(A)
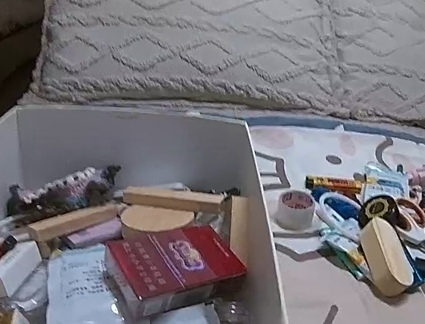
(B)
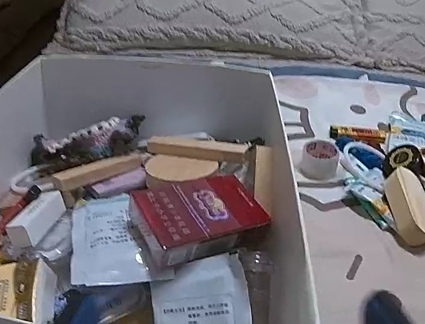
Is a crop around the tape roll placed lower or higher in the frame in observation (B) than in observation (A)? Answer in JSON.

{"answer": "higher"}

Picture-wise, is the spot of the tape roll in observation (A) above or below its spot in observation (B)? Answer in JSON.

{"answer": "below"}

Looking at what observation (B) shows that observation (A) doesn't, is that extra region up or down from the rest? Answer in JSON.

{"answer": "down"}

